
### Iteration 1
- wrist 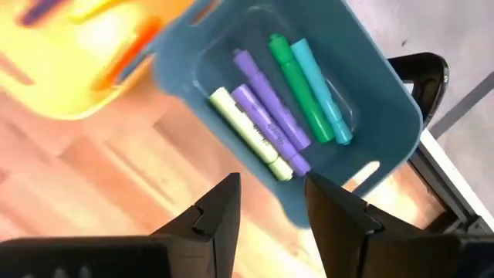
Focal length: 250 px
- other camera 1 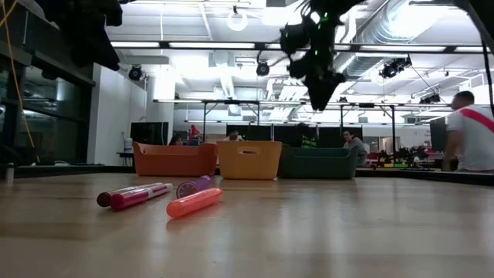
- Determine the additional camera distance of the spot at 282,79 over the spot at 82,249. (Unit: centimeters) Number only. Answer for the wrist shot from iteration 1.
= 22.6

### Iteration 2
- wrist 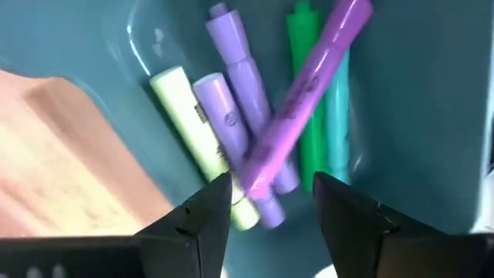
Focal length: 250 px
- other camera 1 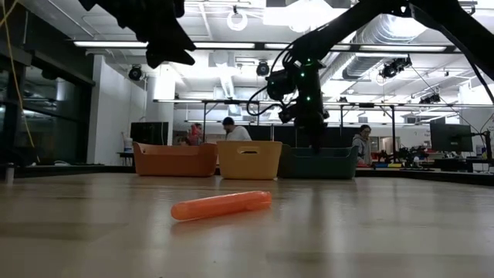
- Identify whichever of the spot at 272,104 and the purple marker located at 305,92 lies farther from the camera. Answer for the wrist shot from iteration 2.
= spot at 272,104
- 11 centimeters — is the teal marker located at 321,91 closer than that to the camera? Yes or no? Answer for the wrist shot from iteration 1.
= No
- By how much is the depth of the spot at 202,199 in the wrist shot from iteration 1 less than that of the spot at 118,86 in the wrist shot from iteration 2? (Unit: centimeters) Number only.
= 6.3
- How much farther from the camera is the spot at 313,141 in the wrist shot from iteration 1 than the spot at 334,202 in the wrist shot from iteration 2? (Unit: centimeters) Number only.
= 19.4
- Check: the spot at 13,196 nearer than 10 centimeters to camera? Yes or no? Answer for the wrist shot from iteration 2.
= No
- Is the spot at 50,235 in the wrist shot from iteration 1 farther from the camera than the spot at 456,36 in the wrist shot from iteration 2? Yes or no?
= Yes
